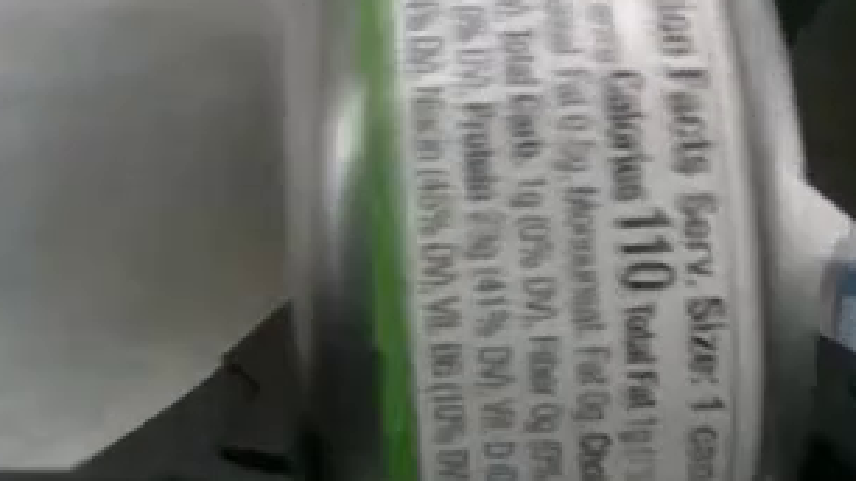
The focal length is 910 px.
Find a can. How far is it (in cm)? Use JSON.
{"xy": [558, 314], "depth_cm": 6.0}
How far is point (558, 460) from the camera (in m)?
0.061
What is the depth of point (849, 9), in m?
0.117
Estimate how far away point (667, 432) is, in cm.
6.1
